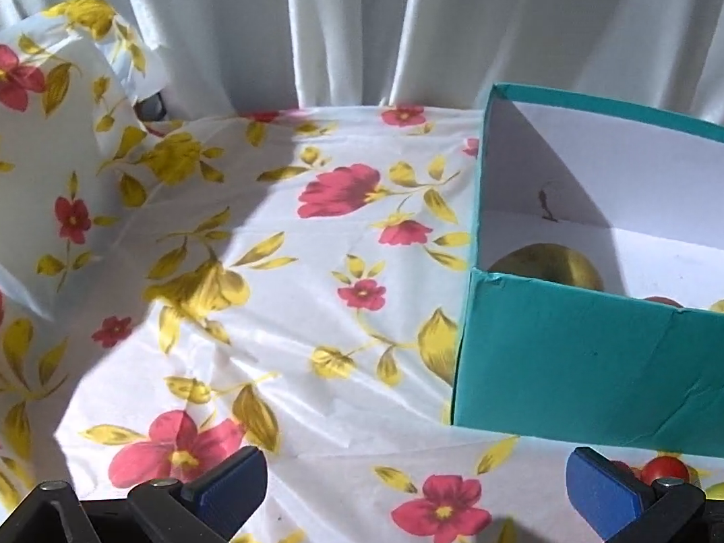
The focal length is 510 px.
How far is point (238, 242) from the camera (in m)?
0.360
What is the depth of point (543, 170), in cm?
35.5
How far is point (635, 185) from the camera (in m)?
0.346
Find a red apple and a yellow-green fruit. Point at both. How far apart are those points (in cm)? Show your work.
Red apple: at (662, 465), depth ≈ 22.1 cm
Yellow-green fruit: at (546, 261), depth ≈ 26.0 cm
Offset in the image plane ≈ 11.6 cm
Depth offset = 26.0 - 22.1 = 3.9 cm
Distance = sqrt(offset in the image plane^2 + depth offset^2) = sqrt(11.6^2 + 3.9^2) = 12.2 cm
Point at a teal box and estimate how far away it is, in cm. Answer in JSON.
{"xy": [696, 212], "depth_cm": 34.9}
